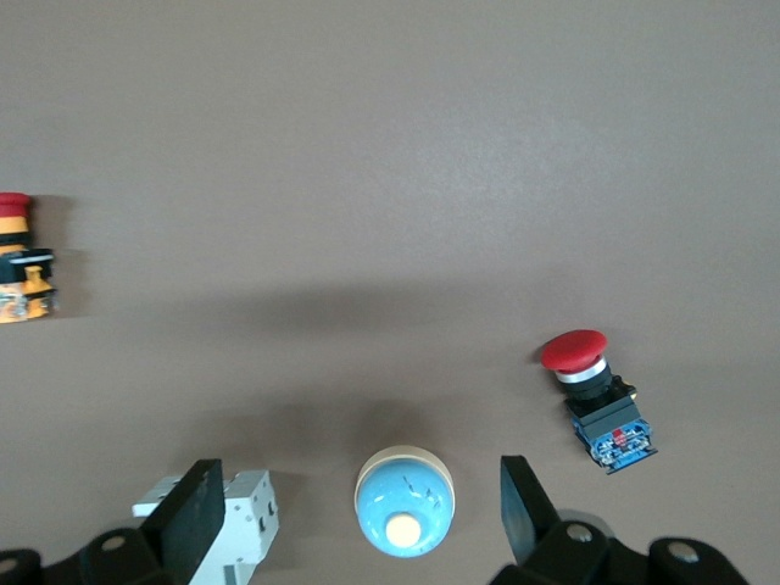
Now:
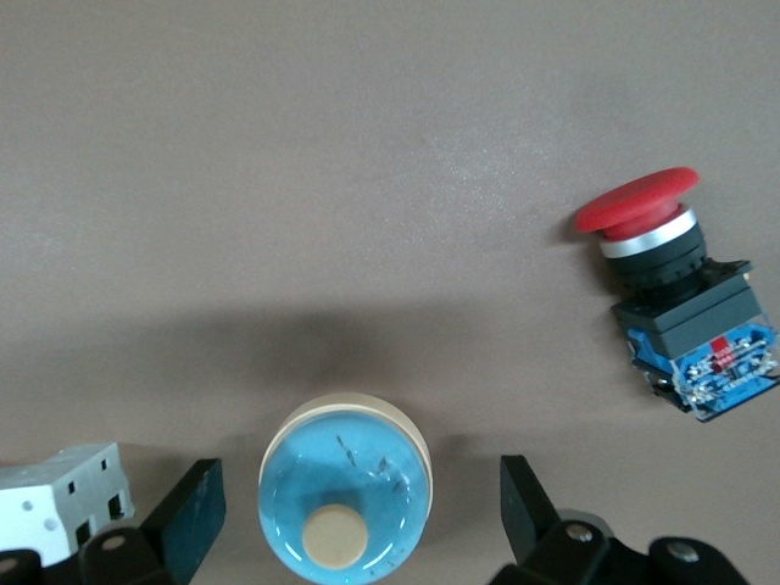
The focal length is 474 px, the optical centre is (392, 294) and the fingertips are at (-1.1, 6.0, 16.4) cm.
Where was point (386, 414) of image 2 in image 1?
[429, 461]
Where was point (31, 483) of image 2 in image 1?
[238, 496]
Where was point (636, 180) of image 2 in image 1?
[575, 334]
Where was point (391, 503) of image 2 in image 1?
[433, 513]
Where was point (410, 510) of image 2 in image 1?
[442, 516]
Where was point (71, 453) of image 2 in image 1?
[246, 477]
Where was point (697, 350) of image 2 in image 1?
[604, 436]
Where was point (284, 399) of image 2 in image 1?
[367, 447]
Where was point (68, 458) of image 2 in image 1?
[247, 480]
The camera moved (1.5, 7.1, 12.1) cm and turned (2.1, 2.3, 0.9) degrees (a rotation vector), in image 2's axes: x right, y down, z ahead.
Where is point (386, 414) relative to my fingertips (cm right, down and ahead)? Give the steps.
In image 1: (429, 461)
Lens distortion: small
With the camera's turn undone = (429, 461) rotated by (-2.1, -2.3, -0.9) degrees = (413, 480)
Shift in y = 480 − 414 = 66 px
Pixels from centre = 480 − 294 = 186 px
Depth = (focal length × move down − pixels from centre × move ahead) / shift = (474 × 7.1 − 186 × 12.1) / 66 = (3365.4 − 2250.6) / 66 = 1114.8 / 66 = 16.9 cm
Right of the camera = (x − centre x) × depth / focal length = (386 − 392) × 16.9 / 474 = -0.2 cm
Down from the camera = (y − centre y) × depth / focal length = (414 − 294) × 16.9 / 474 = 4.3 cm
Offset = (right, down, depth) − fingertips = (-0.2, 4.3, 16.9) − (-1.1, 6.0, 16.4) = (0.9, -1.7, 0.5) cm
Between the fingers? maybe
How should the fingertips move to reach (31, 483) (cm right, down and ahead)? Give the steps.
In image 1: (238, 496)
Lens distortion: small
With the camera's turn undone = (238, 496) rotated by (-2.1, -2.3, -0.9) degrees = (217, 523)
Shift in x = 217 − 31 = 186 px
Pixels from centre = 217 − 392 = -175 px
Depth = (focal length × move right − pixels from centre × move ahead) / shift = (474 × 1.5 − (-175) × 12.1) / 186 = (711 − (-2117.5)) / 186 = 2828.5 / 186 = 15.2 cm
Right of the camera ≈ -11.8 cm
Down from the camera ≈ 6.1 cm
Offset = (right, down, depth) − fingertips = (-11.8, 6.1, 15.2) − (-1.1, 6.0, 16.4) = (-10.7, 0.1, -1.2) cm
Between the fingers? no
